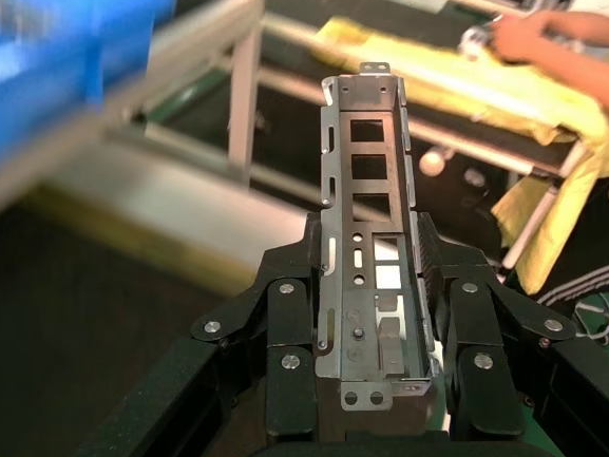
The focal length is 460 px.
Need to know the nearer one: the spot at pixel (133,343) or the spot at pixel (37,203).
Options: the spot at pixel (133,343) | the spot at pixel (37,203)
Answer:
the spot at pixel (133,343)
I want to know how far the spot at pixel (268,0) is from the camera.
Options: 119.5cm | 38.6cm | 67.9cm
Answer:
119.5cm
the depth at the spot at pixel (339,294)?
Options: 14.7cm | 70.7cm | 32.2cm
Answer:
14.7cm
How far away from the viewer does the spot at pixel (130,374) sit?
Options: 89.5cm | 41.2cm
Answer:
41.2cm
